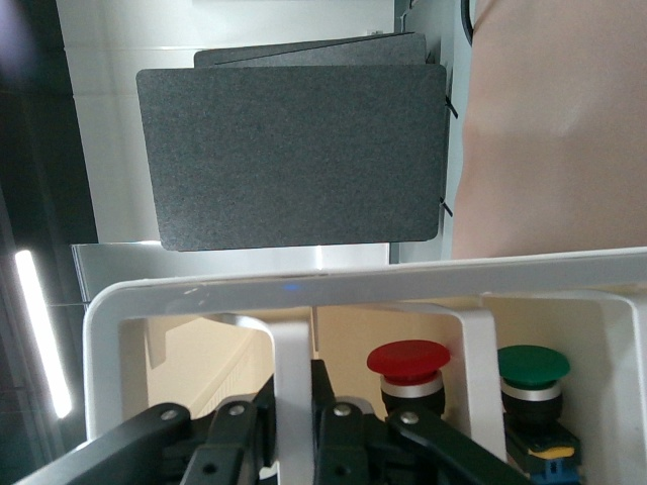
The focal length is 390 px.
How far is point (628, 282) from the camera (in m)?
0.144
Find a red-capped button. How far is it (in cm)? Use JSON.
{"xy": [407, 363], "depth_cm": 17.8}
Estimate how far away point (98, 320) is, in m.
0.132
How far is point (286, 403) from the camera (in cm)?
12.8
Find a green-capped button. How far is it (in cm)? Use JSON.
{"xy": [527, 366], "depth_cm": 20.1}
